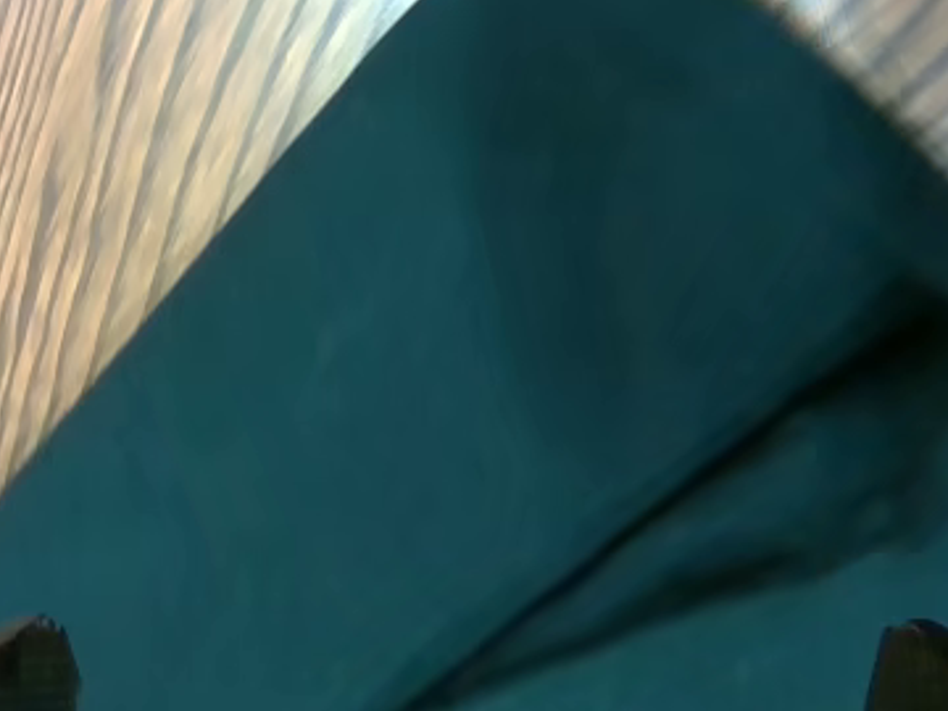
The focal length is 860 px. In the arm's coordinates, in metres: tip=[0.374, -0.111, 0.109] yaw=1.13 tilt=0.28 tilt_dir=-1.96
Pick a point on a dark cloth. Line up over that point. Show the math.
Dark cloth: at (604, 404)
Going straight down, the gripper lands at: (617, 295)
Error right in the picture ≈ -0.001 m
Error up in the picture ≈ -0.028 m
Picture right, in the arm's axes = (cos(yaw), sin(yaw)) = (cos(1.13), sin(1.13)) = (0.427, 0.904)
Picture up, in the arm's axes = (-sin(yaw), cos(yaw)) = (-0.904, 0.427)
Move = error right × picture right + error up × picture up = -0.001 × (0.427, 0.904) + (-0.028) × (-0.904, 0.427) = (0.025, -0.013) m
New position = tip + move = (0.374, -0.111) + (0.025, -0.013) = (0.399, -0.124) m
Length of the move = √(0.025² + (-0.013)²) = 0.028 m
Lined up to begin with (within 0.02 m)? 0.028 ≥ 0.02, so no
